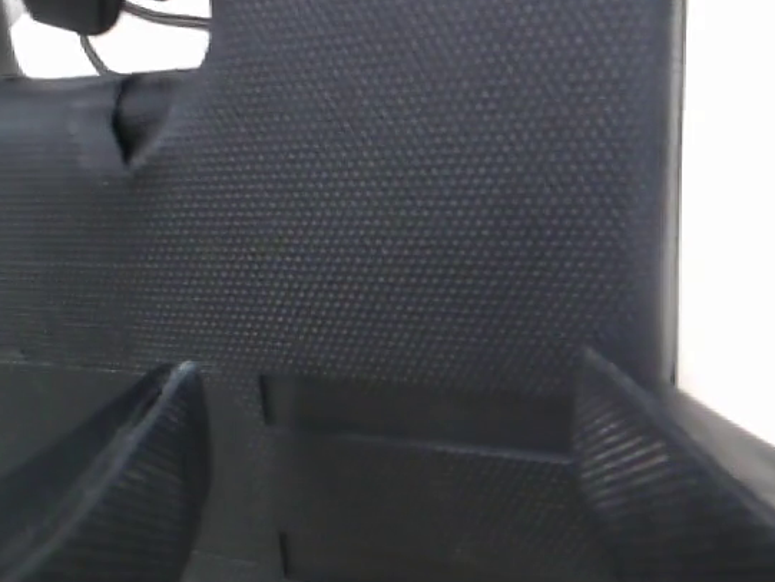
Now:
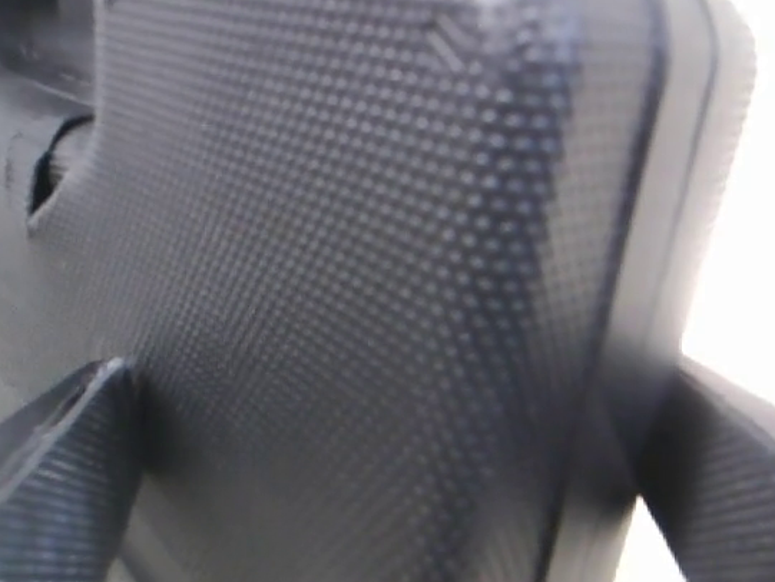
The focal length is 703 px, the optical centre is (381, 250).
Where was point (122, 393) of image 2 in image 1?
on the gripper
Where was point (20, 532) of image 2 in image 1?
on the gripper
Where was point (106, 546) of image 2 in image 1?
on the gripper
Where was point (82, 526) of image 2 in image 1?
on the gripper
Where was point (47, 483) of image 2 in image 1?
on the gripper
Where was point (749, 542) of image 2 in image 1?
on the gripper
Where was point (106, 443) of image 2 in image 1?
on the gripper
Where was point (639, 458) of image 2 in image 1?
on the gripper
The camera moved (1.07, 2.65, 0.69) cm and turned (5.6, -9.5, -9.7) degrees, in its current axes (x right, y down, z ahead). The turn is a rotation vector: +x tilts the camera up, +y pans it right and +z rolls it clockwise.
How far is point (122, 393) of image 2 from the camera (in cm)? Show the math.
Match in image 1: it moves with the camera, so can't triangulate
Depth by eye: about 9.8 cm
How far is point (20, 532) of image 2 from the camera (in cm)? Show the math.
Match in image 1: it moves with the camera, so can't triangulate
Depth by eye: about 6.7 cm
